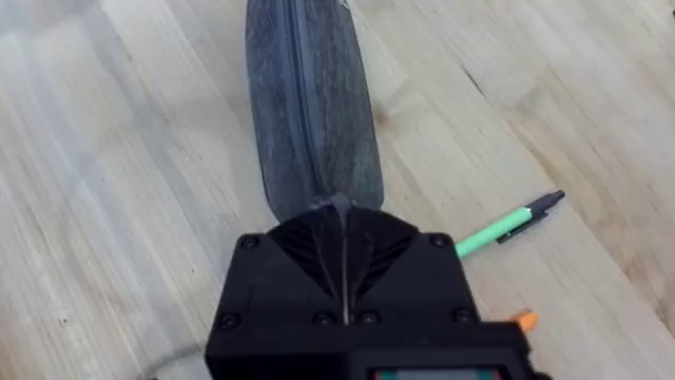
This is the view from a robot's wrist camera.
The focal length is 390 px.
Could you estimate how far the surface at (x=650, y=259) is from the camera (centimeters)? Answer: It's about 29.1 cm away.
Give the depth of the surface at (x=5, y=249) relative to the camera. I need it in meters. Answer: Around 0.265 m.
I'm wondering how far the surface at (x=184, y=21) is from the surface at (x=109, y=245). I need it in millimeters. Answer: Around 187 mm, point to point.
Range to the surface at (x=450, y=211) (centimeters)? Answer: 29.1 cm.
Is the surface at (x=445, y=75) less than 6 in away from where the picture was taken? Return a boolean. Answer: false
